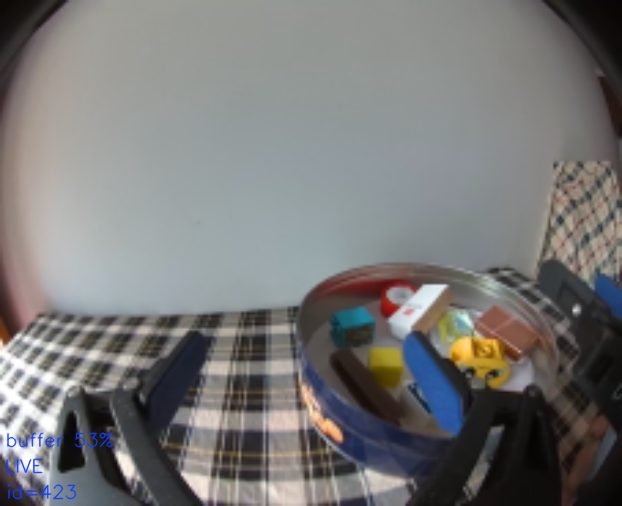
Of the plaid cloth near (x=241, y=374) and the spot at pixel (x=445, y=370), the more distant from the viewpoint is the plaid cloth near (x=241, y=374).
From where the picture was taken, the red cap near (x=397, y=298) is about 11.3 inches away.
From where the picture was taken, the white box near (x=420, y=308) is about 9.3 inches away.
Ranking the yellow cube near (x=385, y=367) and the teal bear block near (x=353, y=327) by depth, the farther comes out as the teal bear block.
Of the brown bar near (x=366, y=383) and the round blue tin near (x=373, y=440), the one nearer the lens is the round blue tin.
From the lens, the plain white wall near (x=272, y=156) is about 11.5 inches away.
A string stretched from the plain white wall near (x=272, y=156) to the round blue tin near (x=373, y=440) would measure 12.6 inches.
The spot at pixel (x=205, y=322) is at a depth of 12.4 inches.
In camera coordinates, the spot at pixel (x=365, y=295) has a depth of 12.1 inches.
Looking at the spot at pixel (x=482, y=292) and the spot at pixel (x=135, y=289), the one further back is the spot at pixel (x=135, y=289).
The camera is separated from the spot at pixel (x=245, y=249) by 12.9 inches.
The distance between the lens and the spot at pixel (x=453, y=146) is 12.1 inches.
